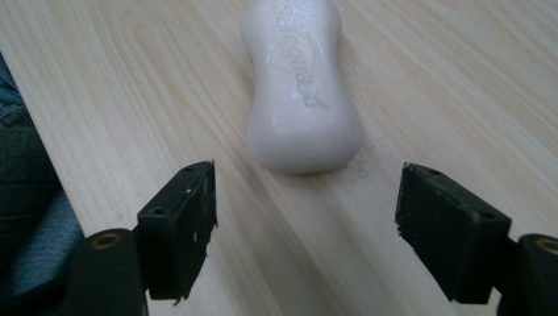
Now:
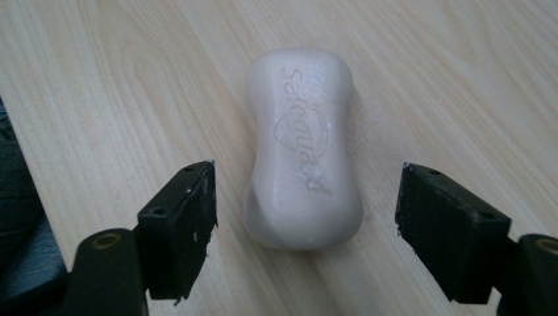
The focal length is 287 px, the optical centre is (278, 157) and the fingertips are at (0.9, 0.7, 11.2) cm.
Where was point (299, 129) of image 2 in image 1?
[293, 54]
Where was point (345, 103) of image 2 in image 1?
[335, 33]
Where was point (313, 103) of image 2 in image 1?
[305, 32]
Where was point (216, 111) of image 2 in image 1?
[214, 64]
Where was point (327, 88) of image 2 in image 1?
[316, 19]
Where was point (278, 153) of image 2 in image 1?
[275, 76]
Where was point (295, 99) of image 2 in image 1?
[287, 30]
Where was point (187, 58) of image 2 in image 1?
[183, 21]
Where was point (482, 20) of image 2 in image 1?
out of view
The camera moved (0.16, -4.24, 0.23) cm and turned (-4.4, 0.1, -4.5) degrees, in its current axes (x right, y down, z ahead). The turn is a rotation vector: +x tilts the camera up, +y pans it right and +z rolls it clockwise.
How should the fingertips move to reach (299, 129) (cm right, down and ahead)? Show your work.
Same point in image 1: (293, 54)
Lens distortion: small
With the camera's turn undone = (293, 54) rotated by (4.4, -0.1, 4.5) degrees = (302, 30)
Parallax in y = 30 - 129 = -99 px
Pixels from centre = 30 - 157 = -127 px
Depth = (focal length · move down - pixels from centre · move ahead) / parallax = (287 · (-4.24) - (-127) · 0.23) / (-99) = (-1216.88 - (-29.21)) / (-99) = -1187.67 / (-99) = 12.0 cm
Right of the camera = (x - centre x) · depth / focal length = (299 - 278) · 12.0 / 287 = 0.9 cm
Down from the camera = (y - centre y) · depth / focal length = (129 - 157) · 12.0 / 287 = -1.2 cm
From the fingertips = (right, down, depth) - fingertips = (0.9, -1.2, 12.0) - (0.9, 0.7, 11.2) = (0.0, -1.9, 0.8) cm
Would closing now pinch that exact spot? maybe
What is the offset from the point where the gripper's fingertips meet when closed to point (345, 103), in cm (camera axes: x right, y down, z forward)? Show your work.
Same point in image 1: (335, 33)
Lens distortion: small
With the camera's turn undone = (335, 33) rotated by (4.4, -0.1, 4.5) degrees = (347, 11)
Parallax in y = 11 - 103 = -92 px
Pixels from centre = 11 - 157 = -146 px
Depth = (focal length · move down - pixels from centre · move ahead) / parallax = (287 · (-4.24) - (-146) · 0.23) / (-92) = (-1216.88 - (-33.58)) / (-92) = -1183.3 / (-92) = 12.9 cm
Right of the camera = (x - centre x) · depth / focal length = (345 - 278) · 12.9 / 287 = 3.0 cm
Down from the camera = (y - centre y) · depth / focal length = (103 - 157) · 12.9 / 287 = -2.4 cm
From the fingertips = (right, down, depth) - fingertips = (3.0, -2.4, 12.9) - (0.9, 0.7, 11.2) = (2.1, -3.1, 1.7) cm
Would closing now pinch that exact spot? no
